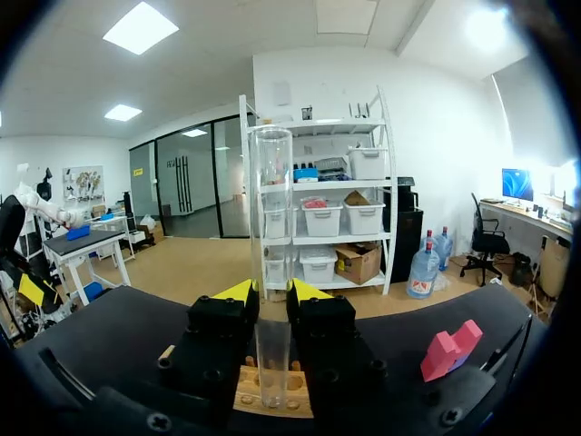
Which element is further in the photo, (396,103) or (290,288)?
(396,103)

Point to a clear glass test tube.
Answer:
[272, 227]

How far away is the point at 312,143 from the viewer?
5.835 feet

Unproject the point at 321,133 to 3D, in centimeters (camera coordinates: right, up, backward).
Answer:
(40.0, 72.5, -164.6)

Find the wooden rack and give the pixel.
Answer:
(250, 399)

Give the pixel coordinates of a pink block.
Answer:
(452, 350)

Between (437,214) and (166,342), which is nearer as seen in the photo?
(166,342)

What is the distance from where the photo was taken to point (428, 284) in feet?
3.717

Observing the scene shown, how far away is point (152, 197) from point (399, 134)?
4.596 meters

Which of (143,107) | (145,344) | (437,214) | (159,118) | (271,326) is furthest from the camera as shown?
(159,118)

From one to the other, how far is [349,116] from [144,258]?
3536 mm

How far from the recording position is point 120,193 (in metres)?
3.485

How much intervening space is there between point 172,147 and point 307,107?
10.382ft

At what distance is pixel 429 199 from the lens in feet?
5.323

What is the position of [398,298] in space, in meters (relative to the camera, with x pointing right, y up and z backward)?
(1.036, -0.750, -1.289)

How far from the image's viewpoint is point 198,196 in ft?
11.423

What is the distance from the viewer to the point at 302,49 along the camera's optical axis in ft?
5.111

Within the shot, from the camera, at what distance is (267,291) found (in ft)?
0.296

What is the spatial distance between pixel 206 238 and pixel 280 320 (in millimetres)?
3771

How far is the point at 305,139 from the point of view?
1.777 m
